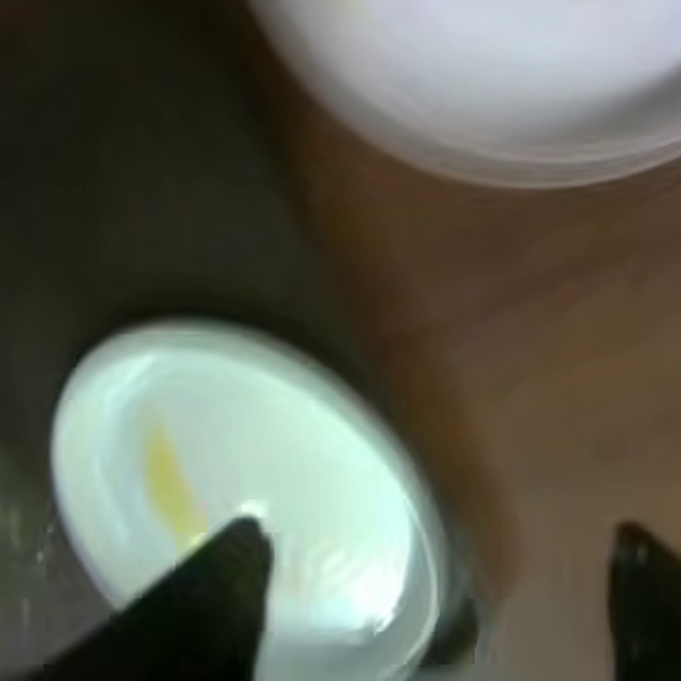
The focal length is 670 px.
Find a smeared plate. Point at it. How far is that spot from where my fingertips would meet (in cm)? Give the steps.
Where the fingertips would meet: at (432, 553), depth ≈ 9.5 cm
Smeared plate: at (223, 463), depth ≈ 30.2 cm
Forward = object depth − fingertip depth = 30.2 − 9.5 = 20.7 cm
Right of the fingertips ≈ -9.4 cm
Down from the fingertips ≈ 3.6 cm
Straight-line distance = √(forward² + right² + down²) = √(20.7² + (-9.4)² + 3.6²) = 23.0 cm
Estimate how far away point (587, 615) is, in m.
0.273
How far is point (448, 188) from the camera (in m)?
0.229
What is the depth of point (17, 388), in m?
0.329
